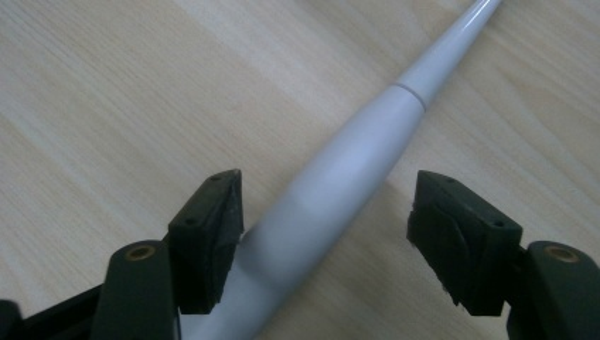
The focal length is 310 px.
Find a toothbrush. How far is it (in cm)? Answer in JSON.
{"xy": [283, 247], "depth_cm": 10.5}
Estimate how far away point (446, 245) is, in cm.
7.8
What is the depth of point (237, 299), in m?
0.090
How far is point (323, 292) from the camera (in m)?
0.119
